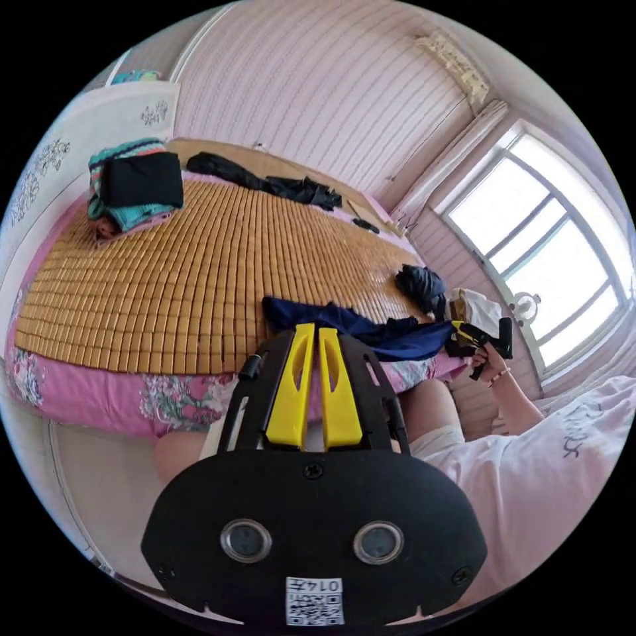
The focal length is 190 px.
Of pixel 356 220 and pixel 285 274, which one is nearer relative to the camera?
pixel 285 274

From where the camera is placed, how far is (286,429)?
0.06 m

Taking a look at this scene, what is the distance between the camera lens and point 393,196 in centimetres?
195.1

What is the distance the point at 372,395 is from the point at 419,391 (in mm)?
639

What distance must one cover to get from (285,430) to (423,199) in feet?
8.44

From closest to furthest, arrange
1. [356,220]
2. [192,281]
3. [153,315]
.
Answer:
[153,315] < [192,281] < [356,220]

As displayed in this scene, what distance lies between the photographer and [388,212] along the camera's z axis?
2142 millimetres

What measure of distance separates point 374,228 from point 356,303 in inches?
33.23

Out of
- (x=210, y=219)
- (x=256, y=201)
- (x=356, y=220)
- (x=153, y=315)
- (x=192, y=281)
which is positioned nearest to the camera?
(x=153, y=315)

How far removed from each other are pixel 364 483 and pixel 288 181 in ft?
3.98

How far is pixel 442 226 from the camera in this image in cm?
170.7

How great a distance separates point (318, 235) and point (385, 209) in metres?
1.95

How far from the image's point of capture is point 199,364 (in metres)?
0.31

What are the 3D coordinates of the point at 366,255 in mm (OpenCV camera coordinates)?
(235, -354, 895)

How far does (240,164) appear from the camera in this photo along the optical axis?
33.02 inches

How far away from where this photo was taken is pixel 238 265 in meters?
0.47

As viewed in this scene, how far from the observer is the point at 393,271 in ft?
3.17

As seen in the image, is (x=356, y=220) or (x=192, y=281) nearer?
(x=192, y=281)

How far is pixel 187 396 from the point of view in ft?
0.91

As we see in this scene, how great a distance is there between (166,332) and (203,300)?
0.11 metres

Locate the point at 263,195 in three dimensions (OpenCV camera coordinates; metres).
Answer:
(-0.275, -0.620, 0.745)

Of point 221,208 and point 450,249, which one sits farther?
point 450,249

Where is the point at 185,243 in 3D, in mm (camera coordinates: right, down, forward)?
(-383, -230, 414)
